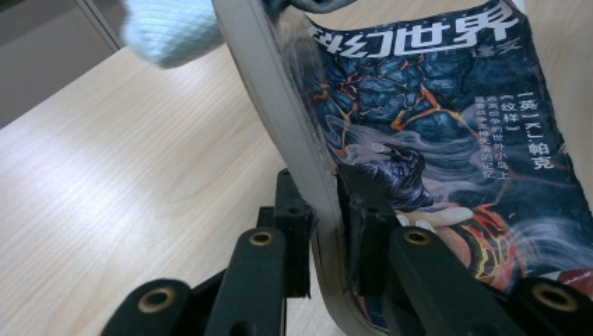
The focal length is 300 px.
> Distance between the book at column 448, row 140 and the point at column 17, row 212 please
32.3 centimetres.
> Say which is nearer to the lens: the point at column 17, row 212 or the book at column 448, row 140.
The book at column 448, row 140.
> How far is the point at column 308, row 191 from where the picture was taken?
8.2 centimetres.
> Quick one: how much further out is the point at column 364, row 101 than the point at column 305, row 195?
5.7 centimetres.
